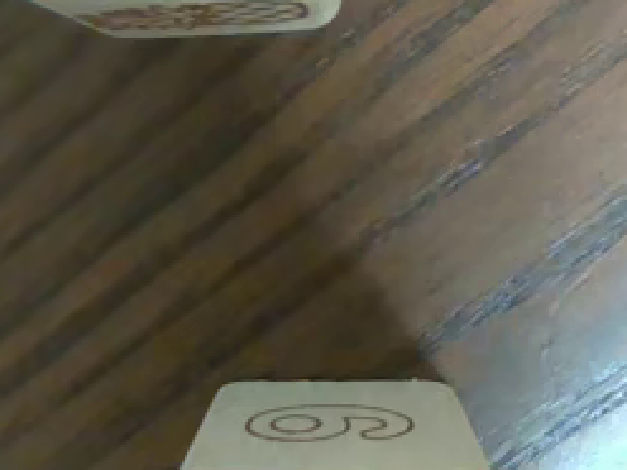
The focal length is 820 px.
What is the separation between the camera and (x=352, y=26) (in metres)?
0.100

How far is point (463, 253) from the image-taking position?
0.335ft

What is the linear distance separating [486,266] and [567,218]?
1.2cm

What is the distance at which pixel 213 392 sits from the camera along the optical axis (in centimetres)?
10.6

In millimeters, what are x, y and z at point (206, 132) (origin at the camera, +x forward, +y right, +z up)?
(103, -13, 13)

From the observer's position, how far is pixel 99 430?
0.107 metres

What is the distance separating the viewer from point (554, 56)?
9.9 centimetres

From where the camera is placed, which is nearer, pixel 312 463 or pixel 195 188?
pixel 312 463

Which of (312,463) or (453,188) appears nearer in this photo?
(312,463)

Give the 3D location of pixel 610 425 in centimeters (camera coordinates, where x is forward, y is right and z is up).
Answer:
(10.3, 3.8, -2.4)

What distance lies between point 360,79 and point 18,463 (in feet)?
0.219

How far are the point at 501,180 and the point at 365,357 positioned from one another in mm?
28

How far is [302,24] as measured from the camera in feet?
0.314

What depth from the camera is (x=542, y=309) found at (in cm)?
10.2

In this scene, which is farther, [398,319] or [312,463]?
[398,319]

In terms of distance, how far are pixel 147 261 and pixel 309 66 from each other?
32mm

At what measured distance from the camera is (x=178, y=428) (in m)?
0.107

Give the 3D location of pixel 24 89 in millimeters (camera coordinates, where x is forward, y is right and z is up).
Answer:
(103, -36, 18)

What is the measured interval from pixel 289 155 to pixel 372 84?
1.3 centimetres

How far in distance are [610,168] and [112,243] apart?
0.063 m

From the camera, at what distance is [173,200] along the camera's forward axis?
0.340ft
